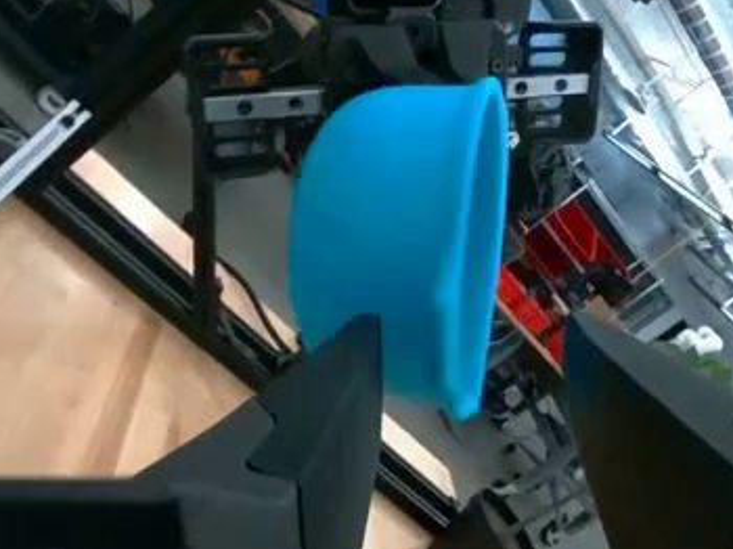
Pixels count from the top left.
<question>The cup at 392,231 - up or down from the tool axis in the wrist image?</question>
<answer>up</answer>
<question>Tell me whether the cup at 392,231 is left or right of the end effector.</question>
<answer>left</answer>
<question>gripper pushed 2.5 cm where it points... still short of the cup at 392,231? Return a boolean.</question>
<answer>false</answer>
